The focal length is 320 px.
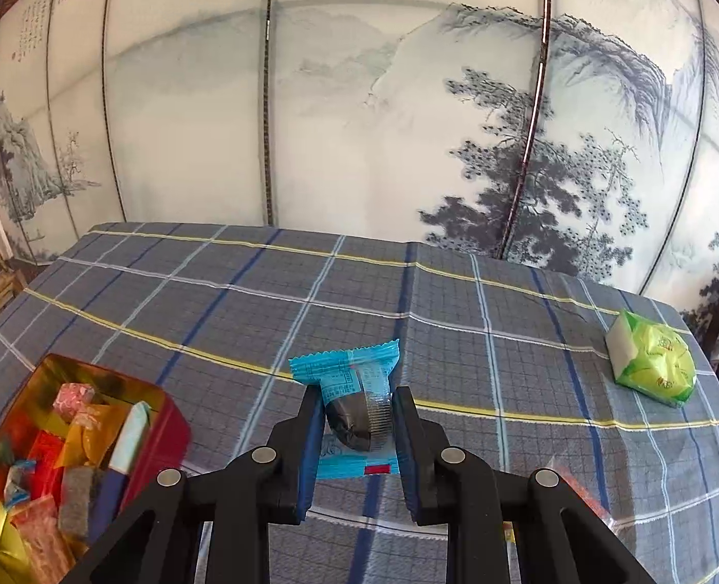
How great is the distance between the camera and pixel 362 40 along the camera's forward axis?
427 mm

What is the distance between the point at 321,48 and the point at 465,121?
0.292 metres

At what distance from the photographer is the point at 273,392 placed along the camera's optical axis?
25.6cm

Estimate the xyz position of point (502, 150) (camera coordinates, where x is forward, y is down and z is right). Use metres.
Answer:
(0.496, -0.263, 0.260)

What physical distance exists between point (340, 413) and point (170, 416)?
0.154 metres

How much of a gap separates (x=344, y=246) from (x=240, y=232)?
0.600 ft

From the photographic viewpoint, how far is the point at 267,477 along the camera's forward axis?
0.066 m

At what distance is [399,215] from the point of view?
2.033 feet

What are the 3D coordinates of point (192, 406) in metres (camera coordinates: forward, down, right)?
(0.234, 0.097, -0.145)

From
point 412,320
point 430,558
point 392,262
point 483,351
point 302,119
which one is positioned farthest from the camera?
point 302,119

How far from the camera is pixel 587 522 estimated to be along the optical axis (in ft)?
0.135

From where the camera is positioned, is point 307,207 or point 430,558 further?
point 307,207

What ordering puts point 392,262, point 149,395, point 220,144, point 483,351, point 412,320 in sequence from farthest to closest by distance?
point 220,144
point 392,262
point 412,320
point 483,351
point 149,395

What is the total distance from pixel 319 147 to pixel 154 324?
1.430 feet

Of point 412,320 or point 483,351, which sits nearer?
point 483,351

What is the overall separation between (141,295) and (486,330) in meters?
0.436

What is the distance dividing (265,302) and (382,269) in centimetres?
16.2

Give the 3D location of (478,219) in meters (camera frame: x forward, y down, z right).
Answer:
(0.585, -0.145, 0.234)

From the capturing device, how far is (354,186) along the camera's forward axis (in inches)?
23.73

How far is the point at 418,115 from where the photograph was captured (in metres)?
0.496

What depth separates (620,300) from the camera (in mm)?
421

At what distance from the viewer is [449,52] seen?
1.354ft

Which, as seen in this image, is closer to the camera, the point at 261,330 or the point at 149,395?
the point at 149,395
